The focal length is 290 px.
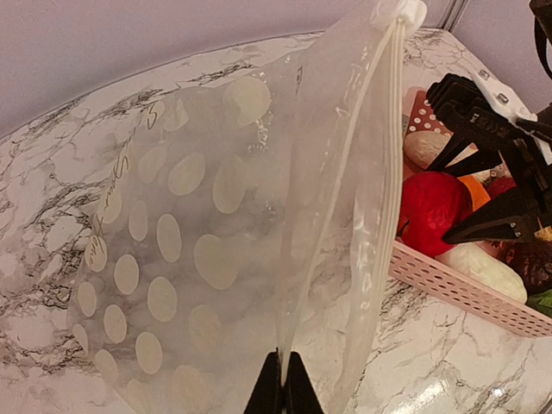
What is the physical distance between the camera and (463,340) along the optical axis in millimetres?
254

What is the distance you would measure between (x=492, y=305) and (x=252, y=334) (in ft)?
0.786

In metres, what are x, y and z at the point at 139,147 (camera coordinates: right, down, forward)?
(-0.178, -0.081, 0.331)

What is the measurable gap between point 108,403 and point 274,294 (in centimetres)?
20.6

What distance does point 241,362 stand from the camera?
0.790ft

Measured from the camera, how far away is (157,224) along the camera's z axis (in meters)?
0.290

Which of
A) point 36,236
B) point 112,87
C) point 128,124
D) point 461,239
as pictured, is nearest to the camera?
point 461,239

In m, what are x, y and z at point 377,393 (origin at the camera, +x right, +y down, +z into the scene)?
(0.092, 0.173, 0.231)

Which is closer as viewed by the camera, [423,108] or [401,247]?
[401,247]

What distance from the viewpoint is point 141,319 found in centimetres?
25.0

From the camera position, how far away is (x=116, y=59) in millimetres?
380

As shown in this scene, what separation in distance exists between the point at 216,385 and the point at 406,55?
1.940 ft

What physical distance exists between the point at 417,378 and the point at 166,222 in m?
0.306

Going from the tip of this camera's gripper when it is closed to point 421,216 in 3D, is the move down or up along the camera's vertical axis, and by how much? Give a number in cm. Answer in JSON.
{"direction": "up", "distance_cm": 5.0}

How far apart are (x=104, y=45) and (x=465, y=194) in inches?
20.41

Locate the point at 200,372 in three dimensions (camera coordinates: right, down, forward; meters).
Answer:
(-0.074, 0.146, 0.234)

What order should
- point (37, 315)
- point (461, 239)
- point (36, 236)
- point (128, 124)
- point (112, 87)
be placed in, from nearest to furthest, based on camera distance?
point (461, 239) → point (37, 315) → point (36, 236) → point (128, 124) → point (112, 87)

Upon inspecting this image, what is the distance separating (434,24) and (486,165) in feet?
1.905

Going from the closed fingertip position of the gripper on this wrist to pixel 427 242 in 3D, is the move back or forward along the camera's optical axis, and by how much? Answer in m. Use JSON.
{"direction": "forward", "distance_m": 0.126}

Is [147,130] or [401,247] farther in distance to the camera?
[147,130]

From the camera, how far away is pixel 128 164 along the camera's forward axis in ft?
1.050

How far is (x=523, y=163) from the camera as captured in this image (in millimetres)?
151

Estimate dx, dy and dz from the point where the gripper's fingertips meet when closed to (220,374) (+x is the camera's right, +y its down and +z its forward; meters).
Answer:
(-0.057, 0.095, 0.141)

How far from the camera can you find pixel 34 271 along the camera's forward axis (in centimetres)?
25.7

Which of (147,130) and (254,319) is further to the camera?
(147,130)

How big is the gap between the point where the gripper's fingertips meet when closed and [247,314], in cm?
17.5

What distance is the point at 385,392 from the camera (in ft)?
0.761
